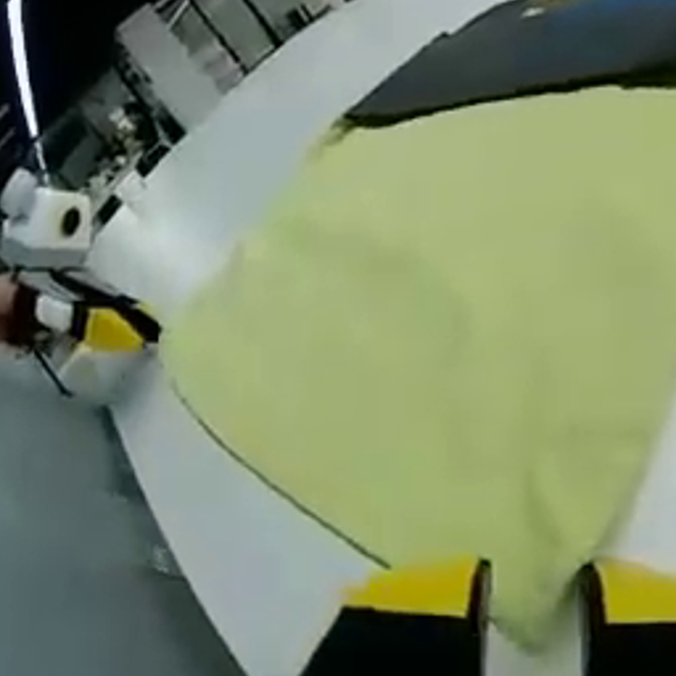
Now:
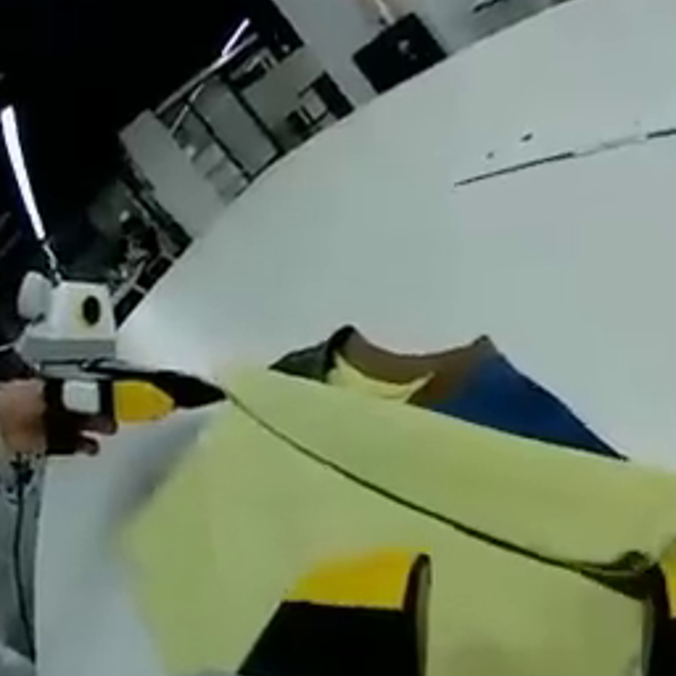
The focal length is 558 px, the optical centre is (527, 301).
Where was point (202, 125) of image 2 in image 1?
[201, 19]
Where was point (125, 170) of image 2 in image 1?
[121, 64]
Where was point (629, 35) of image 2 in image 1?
out of view
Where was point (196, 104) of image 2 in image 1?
out of view
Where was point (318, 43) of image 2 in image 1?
out of view
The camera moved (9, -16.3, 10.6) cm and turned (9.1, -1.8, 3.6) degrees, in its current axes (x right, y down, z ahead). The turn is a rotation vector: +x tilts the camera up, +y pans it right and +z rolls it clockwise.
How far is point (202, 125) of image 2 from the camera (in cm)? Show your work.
In image 1: (201, 19)
Lens distortion: too large to triangulate
Estimated depth ≈ 525.9 cm
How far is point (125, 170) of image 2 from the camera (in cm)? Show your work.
In image 1: (121, 64)
Lens distortion: too large to triangulate
Estimated depth ≈ 468.8 cm
